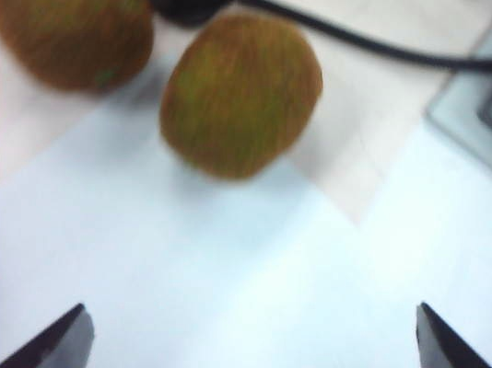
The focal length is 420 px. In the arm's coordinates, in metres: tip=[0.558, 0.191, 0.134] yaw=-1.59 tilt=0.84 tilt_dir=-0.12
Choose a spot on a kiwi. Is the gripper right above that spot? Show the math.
Kiwi: at (242, 92)
Going straight down, the gripper lands at: (247, 289)
Error right in the image ≈ -0.006 m
Error up in the image ≈ 0.067 m
Image right, in the arm's axes = (cos(yaw), sin(yaw)) = (cos(-1.59), sin(-1.59)) = (-0.019, -1.000)
Image up, in the arm's axes = (-sin(yaw), cos(yaw)) = (1.000, -0.019)
Move = error right × image right + error up × image up = -0.006 × (-0.019, -1.000) + 0.067 × (1.000, -0.019) = (0.067, 0.005) m
Target = tip + move = (0.558, 0.191) + (0.067, 0.005) = (0.625, 0.196) m
Length of the move = √(0.067² + 0.005²) = 0.067 m
Lined up (within 0.02 m)? 0.067 ≥ 0.02, so no
